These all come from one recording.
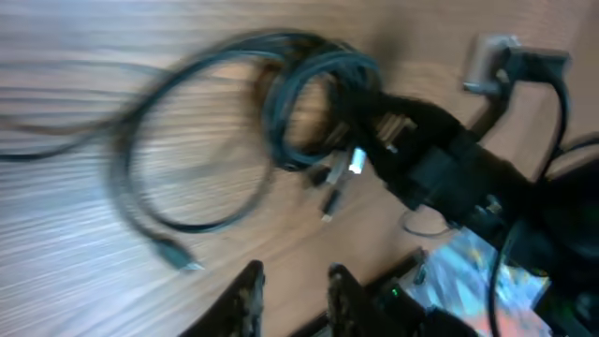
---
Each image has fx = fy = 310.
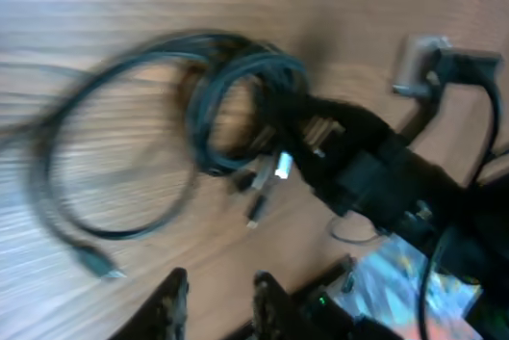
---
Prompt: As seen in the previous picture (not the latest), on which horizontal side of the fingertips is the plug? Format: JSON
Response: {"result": "left"}

